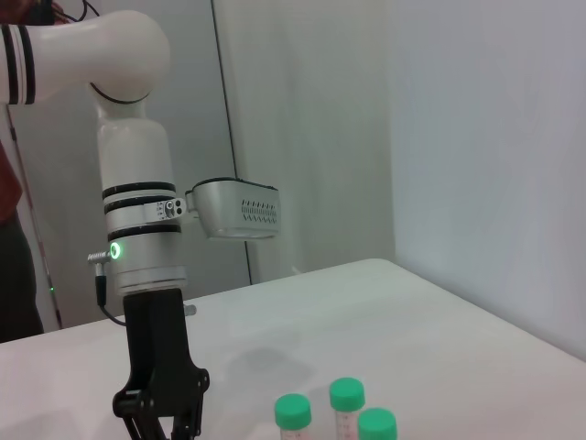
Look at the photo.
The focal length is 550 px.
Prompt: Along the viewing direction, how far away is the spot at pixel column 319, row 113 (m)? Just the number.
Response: 1.298

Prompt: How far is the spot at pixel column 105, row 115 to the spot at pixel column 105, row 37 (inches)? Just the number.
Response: 2.5

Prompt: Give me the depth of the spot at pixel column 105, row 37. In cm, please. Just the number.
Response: 39.5

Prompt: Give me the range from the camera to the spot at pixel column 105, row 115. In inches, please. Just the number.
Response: 17.1

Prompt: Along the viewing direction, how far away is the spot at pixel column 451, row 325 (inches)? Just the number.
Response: 25.1

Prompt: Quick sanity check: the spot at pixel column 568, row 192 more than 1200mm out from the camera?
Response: no

